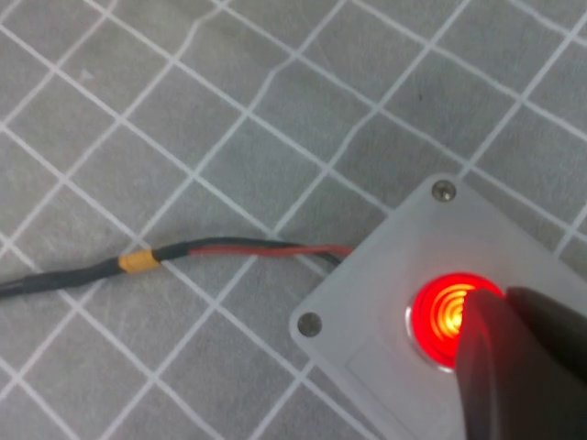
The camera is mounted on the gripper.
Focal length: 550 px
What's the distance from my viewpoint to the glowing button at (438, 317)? About 0.15 meters
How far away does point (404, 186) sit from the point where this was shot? About 0.25 meters
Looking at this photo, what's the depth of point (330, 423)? About 0.22 meters
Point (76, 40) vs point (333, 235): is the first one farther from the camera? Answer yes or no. Yes
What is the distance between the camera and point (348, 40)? About 0.27 meters
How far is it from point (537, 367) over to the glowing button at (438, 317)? About 0.07 meters
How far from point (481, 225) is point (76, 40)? About 0.23 meters
